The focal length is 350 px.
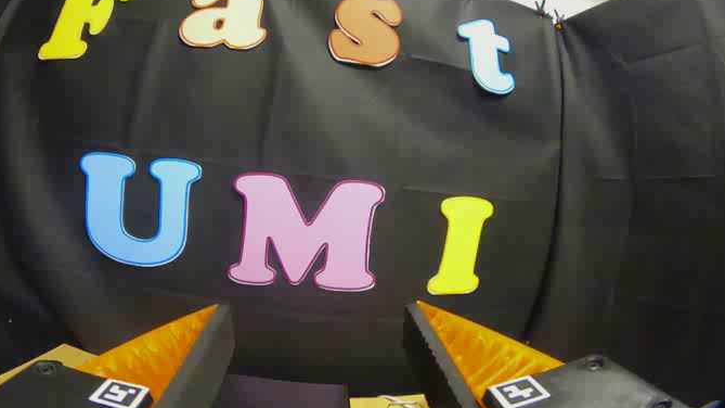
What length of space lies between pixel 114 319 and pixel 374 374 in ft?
2.290

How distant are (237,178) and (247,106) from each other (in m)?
0.202

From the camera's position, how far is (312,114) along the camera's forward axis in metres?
0.827

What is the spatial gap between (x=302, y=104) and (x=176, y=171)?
0.361 m

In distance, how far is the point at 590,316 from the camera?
871mm

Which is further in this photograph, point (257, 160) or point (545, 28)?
point (545, 28)

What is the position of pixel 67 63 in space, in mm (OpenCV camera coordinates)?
(-822, -430, 662)

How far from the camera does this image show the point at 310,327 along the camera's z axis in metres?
0.823

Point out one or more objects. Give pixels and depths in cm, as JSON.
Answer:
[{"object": "black cloth wall", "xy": [308, 117], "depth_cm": 82.4}]

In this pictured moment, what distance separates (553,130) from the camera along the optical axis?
1.015m

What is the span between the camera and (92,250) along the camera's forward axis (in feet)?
2.305

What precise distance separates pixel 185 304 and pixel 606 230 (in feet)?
3.877

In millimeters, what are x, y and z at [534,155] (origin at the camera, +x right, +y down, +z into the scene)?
(528, -151, 983)

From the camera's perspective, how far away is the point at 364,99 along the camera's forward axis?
85.9 cm

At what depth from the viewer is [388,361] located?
0.859 metres

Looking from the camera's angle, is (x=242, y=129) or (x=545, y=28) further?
(x=545, y=28)

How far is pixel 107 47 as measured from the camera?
69.4 centimetres
